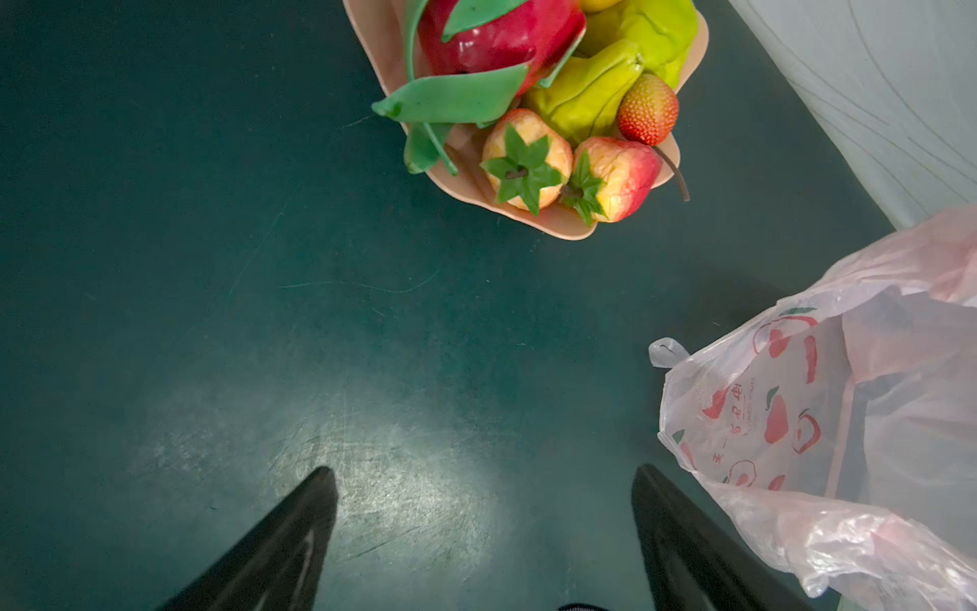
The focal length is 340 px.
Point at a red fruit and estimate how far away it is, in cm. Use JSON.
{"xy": [537, 30], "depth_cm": 17.0}
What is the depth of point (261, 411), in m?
0.226
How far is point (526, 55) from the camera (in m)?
0.171
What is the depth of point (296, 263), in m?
0.226
